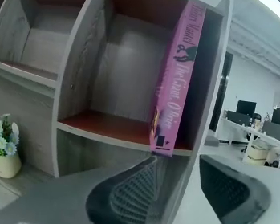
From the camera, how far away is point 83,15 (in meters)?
0.173

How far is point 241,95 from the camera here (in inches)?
107.28

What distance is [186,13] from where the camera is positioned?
131 mm

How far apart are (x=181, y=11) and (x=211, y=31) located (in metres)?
0.077

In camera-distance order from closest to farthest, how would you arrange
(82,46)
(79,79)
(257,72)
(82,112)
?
1. (82,46)
2. (79,79)
3. (82,112)
4. (257,72)

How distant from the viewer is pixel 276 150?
140.6cm

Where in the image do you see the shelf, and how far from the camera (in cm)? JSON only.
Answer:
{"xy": [83, 62], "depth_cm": 23.8}

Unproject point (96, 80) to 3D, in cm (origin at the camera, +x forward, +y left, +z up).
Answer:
(32.1, 11.6, 7.9)

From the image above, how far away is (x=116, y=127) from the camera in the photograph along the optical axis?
0.260 m

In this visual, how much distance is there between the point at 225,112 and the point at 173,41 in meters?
3.544

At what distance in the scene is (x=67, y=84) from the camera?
0.707 ft

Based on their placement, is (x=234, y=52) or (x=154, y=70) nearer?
(x=154, y=70)

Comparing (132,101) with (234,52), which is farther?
(234,52)

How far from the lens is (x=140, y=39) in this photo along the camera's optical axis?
0.291m

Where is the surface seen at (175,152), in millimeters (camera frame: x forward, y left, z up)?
(204, -58, -73)

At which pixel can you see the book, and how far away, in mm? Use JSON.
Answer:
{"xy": [178, 74], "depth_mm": 150}

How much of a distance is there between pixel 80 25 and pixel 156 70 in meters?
0.198

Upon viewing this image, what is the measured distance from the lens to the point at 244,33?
60.53 inches

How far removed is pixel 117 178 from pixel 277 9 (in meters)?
2.020
